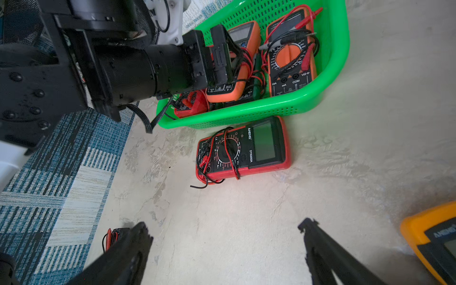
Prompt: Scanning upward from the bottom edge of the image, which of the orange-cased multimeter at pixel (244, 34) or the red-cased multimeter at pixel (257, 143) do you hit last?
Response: the orange-cased multimeter

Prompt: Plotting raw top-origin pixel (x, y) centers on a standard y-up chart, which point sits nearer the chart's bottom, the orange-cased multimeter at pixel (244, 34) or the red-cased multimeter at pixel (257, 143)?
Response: the orange-cased multimeter

